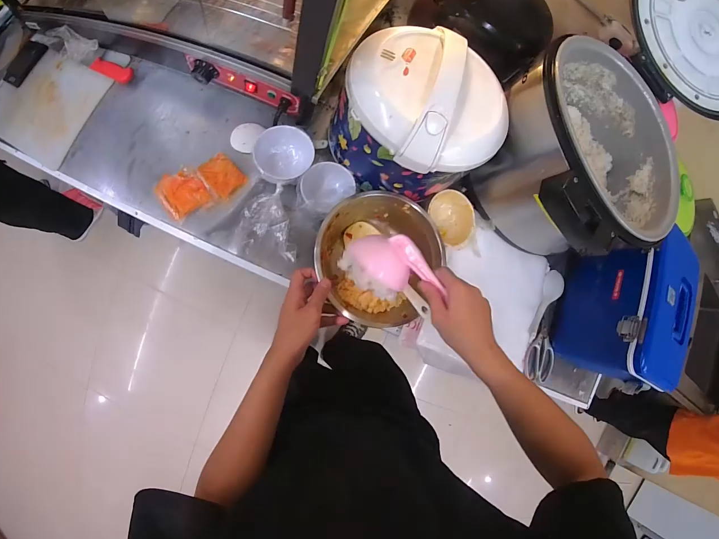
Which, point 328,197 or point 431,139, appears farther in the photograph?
point 328,197

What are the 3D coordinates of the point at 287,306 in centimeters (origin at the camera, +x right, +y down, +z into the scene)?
(-10.0, 5.1, 47.4)

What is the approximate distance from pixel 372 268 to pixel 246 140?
0.33 meters

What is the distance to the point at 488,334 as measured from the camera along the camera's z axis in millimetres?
428

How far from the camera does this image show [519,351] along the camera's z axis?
2.238ft

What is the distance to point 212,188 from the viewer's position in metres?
0.54

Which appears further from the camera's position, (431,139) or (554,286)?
(554,286)

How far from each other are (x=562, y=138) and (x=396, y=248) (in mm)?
284

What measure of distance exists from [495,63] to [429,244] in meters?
0.37

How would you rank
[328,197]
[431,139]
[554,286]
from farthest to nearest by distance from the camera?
[554,286] > [328,197] > [431,139]

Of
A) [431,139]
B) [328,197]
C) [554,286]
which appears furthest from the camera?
[554,286]

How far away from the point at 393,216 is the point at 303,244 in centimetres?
16.0

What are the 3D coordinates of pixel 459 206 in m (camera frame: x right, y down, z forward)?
(0.188, -0.119, 0.629)

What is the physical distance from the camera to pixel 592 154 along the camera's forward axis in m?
0.58

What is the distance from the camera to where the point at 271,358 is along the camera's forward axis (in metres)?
0.42

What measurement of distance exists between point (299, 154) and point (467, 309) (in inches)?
14.98

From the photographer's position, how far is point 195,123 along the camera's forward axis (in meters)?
0.56

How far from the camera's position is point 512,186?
1.902ft

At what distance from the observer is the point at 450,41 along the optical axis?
41.4 centimetres

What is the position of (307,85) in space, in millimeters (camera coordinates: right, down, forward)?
(-74, -270, 453)

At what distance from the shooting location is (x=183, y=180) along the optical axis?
1.706 feet

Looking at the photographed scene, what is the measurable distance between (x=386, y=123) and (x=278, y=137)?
0.738 ft
